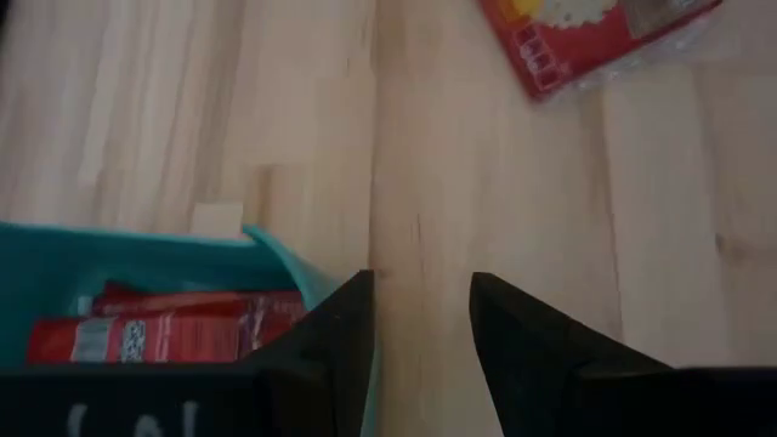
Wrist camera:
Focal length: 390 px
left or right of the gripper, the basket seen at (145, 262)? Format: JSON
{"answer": "left"}
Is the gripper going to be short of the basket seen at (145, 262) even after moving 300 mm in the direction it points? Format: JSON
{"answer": false}
